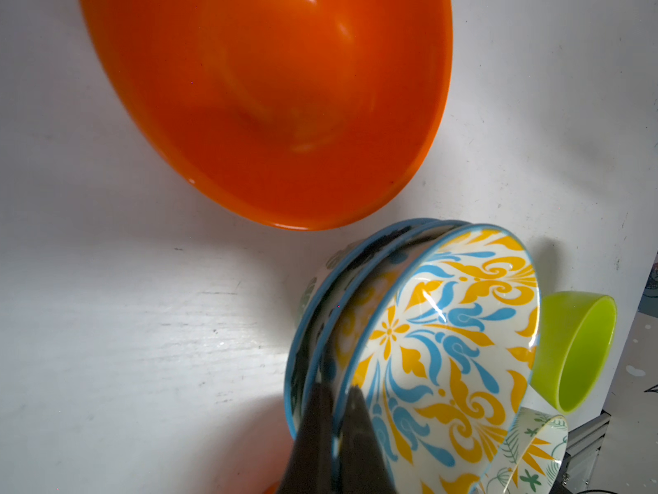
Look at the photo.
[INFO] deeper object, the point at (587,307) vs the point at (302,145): point at (587,307)
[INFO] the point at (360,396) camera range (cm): 8.8
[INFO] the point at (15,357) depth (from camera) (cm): 11.0
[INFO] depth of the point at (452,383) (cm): 15.2
